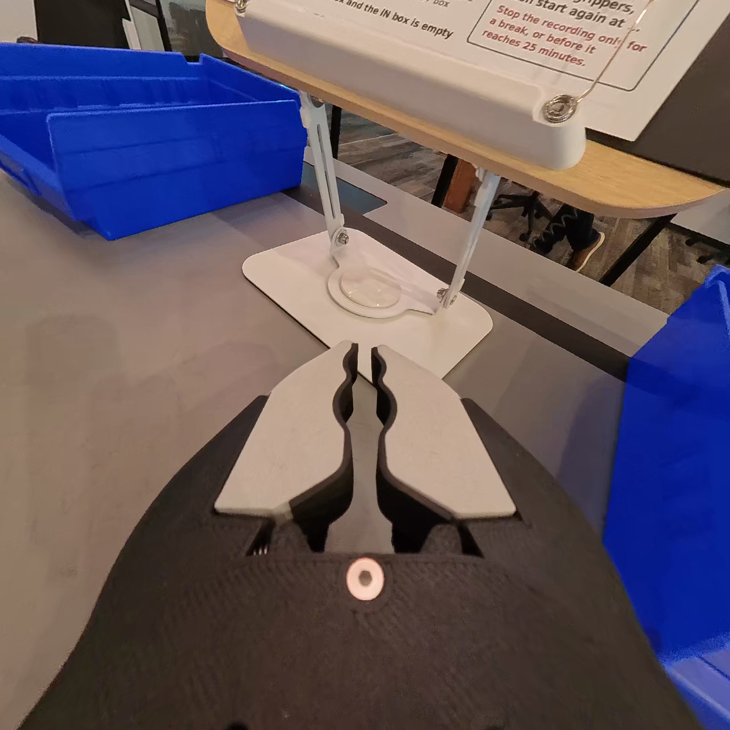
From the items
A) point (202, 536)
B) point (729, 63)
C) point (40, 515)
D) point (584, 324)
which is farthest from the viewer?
point (584, 324)

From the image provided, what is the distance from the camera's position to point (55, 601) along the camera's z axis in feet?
0.44

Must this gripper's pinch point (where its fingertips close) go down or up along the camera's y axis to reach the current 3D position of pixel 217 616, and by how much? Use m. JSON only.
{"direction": "down", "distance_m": 0.045}

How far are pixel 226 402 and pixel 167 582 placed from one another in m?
0.17

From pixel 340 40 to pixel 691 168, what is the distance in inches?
6.61

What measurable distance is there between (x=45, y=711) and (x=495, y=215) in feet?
10.41

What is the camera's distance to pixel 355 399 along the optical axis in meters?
0.23

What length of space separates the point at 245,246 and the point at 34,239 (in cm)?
18.2

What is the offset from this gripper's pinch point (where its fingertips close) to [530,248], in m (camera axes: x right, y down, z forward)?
(1.173, -0.819, 2.026)

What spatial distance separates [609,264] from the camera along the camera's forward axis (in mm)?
2433

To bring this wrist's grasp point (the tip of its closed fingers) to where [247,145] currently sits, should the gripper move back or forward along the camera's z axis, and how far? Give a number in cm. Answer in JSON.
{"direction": "forward", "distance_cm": 20.1}

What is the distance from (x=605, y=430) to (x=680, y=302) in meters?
2.93

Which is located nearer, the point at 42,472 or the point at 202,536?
the point at 202,536

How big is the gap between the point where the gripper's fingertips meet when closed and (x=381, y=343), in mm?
124

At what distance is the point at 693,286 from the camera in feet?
7.97

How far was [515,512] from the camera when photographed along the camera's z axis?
64mm

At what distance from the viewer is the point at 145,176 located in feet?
0.94

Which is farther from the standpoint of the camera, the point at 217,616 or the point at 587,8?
the point at 587,8

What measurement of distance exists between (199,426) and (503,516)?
19.0cm

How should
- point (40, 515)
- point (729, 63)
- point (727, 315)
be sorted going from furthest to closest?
point (727, 315)
point (40, 515)
point (729, 63)

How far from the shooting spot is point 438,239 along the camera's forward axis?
0.42 m

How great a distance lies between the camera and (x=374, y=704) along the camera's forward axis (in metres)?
0.04

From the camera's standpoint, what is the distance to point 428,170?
10.187ft

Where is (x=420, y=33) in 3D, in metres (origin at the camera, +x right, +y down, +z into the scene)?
(0.030, -0.176, 0.162)

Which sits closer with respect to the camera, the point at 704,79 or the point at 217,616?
the point at 217,616

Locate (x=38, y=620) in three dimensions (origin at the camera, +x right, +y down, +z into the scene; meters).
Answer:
(-0.138, 0.108, 0.130)

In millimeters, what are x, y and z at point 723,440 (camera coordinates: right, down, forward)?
(168, 35, 143)
